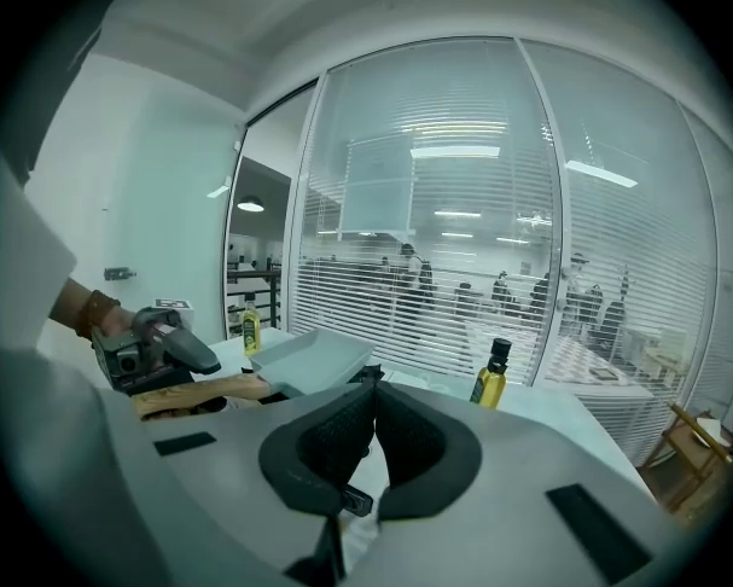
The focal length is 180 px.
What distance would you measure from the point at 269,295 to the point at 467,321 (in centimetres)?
227.1

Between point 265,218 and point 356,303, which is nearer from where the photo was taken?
point 356,303

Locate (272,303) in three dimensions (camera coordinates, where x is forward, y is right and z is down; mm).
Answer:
(2213, -1214, 131)

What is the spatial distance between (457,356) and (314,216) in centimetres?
84.1

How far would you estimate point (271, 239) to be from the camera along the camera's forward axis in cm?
206.1

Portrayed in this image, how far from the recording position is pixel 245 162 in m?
1.453

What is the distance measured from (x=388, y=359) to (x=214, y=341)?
5.426 feet

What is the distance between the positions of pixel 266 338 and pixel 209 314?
1.174 m

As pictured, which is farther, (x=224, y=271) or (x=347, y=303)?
(x=224, y=271)

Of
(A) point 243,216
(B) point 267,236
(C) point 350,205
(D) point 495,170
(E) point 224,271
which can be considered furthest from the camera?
(B) point 267,236

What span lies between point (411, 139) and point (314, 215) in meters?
0.531

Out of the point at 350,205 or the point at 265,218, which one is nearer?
the point at 350,205

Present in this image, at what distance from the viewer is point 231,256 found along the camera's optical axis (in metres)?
1.701

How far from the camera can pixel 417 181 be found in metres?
0.582

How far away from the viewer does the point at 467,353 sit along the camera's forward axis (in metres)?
0.548

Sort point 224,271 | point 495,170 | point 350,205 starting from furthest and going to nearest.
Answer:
point 224,271
point 350,205
point 495,170

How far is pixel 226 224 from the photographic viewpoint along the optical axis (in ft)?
4.271

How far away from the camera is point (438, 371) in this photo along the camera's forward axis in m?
0.598

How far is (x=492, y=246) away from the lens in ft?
1.611

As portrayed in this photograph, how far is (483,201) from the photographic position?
48.5 cm

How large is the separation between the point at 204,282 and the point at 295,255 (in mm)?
1066

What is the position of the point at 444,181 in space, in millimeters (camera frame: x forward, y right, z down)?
(536, 265, -384)

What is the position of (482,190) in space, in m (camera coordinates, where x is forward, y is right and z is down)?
(0.481, 0.372, -0.336)
